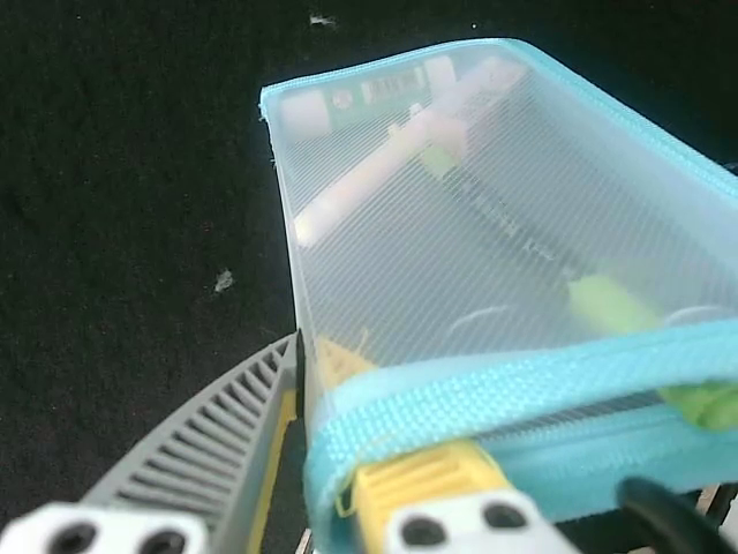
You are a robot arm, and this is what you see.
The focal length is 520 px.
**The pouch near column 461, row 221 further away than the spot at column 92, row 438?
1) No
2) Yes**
1

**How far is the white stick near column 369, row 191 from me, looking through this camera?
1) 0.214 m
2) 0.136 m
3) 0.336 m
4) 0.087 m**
1

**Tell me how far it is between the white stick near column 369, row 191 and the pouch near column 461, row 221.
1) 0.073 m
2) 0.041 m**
2

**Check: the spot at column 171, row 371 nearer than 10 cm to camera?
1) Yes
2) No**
2

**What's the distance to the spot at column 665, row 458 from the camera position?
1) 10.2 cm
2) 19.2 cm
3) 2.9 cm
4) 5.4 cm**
1

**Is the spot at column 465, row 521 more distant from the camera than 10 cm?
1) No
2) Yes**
1

